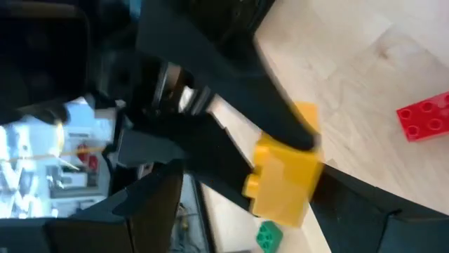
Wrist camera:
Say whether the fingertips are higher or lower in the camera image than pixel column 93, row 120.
Lower.
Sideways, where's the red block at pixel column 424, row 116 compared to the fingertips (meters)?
0.156 metres to the right.
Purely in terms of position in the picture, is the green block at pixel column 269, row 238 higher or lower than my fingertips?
Lower.
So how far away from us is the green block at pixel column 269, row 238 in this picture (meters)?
0.339 metres.
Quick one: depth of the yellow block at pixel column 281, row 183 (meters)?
0.082 metres.
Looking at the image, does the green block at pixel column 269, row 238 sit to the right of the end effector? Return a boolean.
True
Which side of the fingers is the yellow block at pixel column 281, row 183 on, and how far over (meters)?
0.010 metres to the right.
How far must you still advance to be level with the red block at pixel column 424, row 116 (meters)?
0.085 metres.
